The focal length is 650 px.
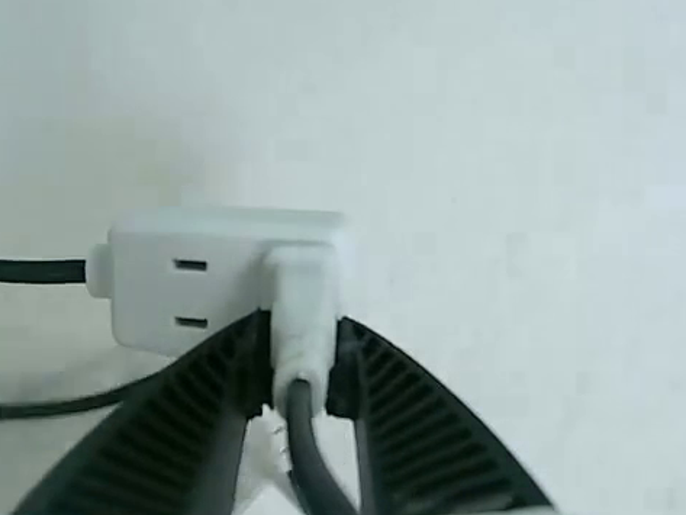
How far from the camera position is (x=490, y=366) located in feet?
0.765

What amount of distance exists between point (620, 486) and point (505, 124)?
13.6 cm

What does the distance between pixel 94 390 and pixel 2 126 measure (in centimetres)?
10.5

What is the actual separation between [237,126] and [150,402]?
0.530 feet

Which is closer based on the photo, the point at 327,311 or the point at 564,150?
the point at 327,311

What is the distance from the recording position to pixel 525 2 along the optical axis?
0.852ft

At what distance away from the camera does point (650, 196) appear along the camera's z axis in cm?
24.7

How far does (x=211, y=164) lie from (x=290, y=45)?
5.6cm

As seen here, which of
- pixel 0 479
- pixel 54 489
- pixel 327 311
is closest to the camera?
pixel 54 489

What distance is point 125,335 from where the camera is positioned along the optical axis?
0.149 meters

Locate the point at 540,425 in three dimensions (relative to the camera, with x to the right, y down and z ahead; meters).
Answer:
(0.069, 0.059, 0.230)

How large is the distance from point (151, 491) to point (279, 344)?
4.1 cm

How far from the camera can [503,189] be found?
24.5 cm

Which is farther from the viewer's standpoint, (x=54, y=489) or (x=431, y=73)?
(x=431, y=73)

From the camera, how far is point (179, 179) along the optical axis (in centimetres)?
24.2

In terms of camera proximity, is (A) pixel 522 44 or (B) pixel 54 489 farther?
(A) pixel 522 44

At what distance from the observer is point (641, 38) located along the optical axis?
0.258 meters

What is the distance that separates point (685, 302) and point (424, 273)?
9.5cm

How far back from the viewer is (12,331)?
0.757 feet

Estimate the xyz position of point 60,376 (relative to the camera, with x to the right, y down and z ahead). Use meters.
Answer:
(-0.099, 0.041, 0.228)

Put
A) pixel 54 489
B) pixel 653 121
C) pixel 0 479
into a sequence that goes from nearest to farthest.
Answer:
pixel 54 489 < pixel 0 479 < pixel 653 121

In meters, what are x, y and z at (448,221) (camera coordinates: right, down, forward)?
(0.039, -0.013, 0.242)

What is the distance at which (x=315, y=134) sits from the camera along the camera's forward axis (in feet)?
0.811
